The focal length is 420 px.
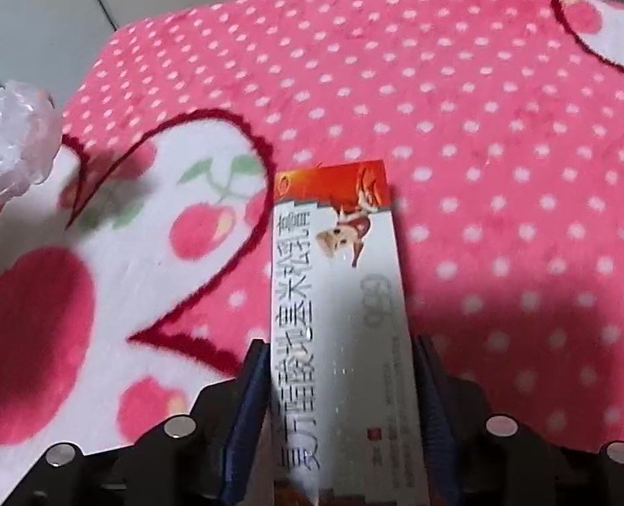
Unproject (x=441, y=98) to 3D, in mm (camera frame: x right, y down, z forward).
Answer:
(61, -74, 182)

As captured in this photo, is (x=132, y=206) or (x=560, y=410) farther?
(x=132, y=206)

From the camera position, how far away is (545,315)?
125 mm

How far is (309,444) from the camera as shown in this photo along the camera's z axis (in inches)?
3.87

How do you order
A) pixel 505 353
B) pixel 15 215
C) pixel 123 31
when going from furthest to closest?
pixel 123 31
pixel 15 215
pixel 505 353

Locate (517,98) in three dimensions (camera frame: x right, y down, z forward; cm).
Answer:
(9.8, -7.4, 17.2)

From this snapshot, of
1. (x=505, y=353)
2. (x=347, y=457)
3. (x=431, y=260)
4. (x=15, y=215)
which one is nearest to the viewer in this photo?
(x=347, y=457)

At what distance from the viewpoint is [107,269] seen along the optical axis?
0.587 ft

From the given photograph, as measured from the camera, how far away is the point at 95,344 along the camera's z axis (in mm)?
160

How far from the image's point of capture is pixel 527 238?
140mm

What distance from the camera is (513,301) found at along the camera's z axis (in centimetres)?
13.1

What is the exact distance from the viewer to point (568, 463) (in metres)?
0.06

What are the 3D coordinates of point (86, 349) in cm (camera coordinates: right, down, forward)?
(-9.9, 4.2, 16.0)

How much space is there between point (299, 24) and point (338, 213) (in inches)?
6.59

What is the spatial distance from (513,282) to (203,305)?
0.380 feet

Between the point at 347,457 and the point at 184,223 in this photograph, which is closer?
the point at 347,457

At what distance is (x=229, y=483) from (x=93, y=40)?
3.130ft

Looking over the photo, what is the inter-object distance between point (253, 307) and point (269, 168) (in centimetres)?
6.6

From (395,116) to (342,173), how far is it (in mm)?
62

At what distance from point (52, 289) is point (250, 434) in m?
0.15

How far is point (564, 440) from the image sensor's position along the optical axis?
103 millimetres

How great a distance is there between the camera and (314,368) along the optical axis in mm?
109

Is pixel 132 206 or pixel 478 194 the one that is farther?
pixel 132 206
